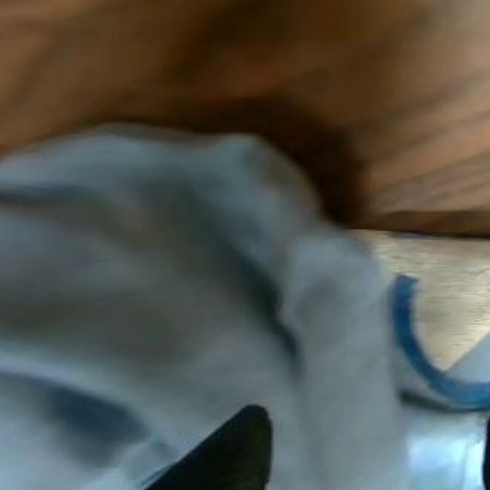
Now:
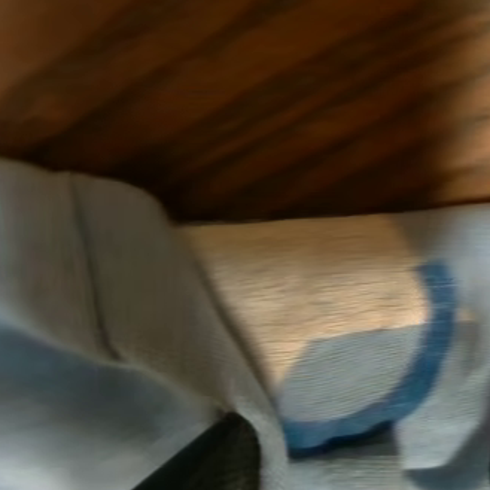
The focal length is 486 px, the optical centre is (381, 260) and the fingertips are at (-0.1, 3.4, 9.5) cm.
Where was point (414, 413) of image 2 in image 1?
out of view
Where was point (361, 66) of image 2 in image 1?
out of view
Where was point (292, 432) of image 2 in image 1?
[459, 390]
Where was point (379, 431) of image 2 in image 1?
out of view
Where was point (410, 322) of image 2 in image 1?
out of view
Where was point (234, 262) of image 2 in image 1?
[459, 266]
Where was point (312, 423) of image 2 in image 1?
[475, 384]
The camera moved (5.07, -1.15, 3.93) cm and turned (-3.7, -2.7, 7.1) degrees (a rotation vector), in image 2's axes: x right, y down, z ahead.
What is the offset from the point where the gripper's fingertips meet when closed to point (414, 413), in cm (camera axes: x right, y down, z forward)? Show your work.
Match in image 1: out of view, so can't triangulate
Depth by eye ≈ 9.9 cm
Right of the camera = (x - centre x) * depth / focal length = (414 - 381) * 9.9 / 486 = 0.7 cm
Down from the camera = (y - centre y) * depth / focal length = (413 - 260) * 9.9 / 486 = 3.1 cm
From the fingertips = (right, down, depth) - fingertips = (0.7, 3.1, 9.9) - (-0.1, 3.4, 9.5) = (0.8, -0.3, 0.4) cm
Between the fingers? yes
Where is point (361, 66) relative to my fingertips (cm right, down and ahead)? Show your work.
Match in image 1: out of view, so can't triangulate
Depth by eye ≈ 7.6 cm
Right of the camera = (x - centre x) * depth / focal length = (361 - 381) * 7.6 / 486 = -0.3 cm
Down from the camera = (y - centre y) * depth / focal length = (66 - 260) * 7.6 / 486 = -3.0 cm
From the fingertips = (right, down, depth) - fingertips = (-0.3, -3.0, 7.6) - (-0.1, 3.4, 9.5) = (-0.2, -6.4, -1.9) cm
Between the fingers? no
